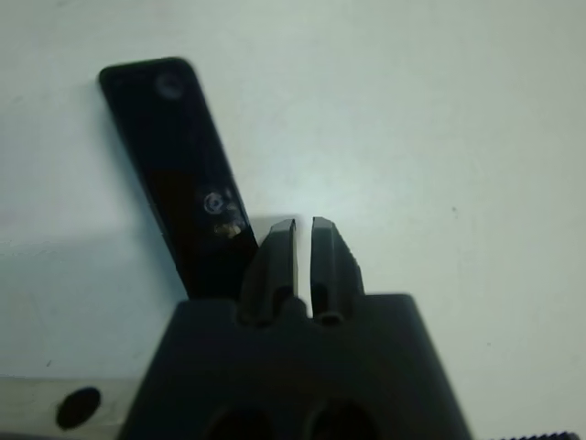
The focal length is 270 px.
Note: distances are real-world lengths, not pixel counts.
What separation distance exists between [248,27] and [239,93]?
2.5 cm

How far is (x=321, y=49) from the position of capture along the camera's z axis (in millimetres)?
119

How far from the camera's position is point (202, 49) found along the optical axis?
0.099 meters

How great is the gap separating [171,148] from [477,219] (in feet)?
0.595

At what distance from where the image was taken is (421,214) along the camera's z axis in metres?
0.156

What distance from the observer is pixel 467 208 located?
172 millimetres

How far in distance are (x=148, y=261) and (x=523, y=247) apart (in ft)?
0.811

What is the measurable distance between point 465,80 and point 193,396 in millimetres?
199

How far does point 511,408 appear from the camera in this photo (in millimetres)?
229

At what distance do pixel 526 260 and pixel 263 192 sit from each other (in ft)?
0.706

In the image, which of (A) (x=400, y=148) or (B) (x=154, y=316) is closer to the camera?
(B) (x=154, y=316)

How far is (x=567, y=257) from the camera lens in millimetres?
237

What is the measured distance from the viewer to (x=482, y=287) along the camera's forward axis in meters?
0.188

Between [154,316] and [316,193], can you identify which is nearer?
[154,316]

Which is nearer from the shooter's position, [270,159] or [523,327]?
[270,159]

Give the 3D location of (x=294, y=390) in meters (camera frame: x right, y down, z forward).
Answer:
(-0.001, 0.027, 0.046)

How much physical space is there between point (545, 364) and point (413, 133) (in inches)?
10.26

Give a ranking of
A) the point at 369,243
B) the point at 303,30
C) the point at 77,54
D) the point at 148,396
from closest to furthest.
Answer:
the point at 148,396
the point at 77,54
the point at 303,30
the point at 369,243

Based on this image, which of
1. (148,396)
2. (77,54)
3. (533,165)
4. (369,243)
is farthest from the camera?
(533,165)

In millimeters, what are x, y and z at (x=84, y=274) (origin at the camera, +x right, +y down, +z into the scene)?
(-75, 13, 93)

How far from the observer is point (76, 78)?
0.085 meters

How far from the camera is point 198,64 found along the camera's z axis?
0.100 metres

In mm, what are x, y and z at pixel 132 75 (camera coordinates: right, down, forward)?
(-53, -49, 83)
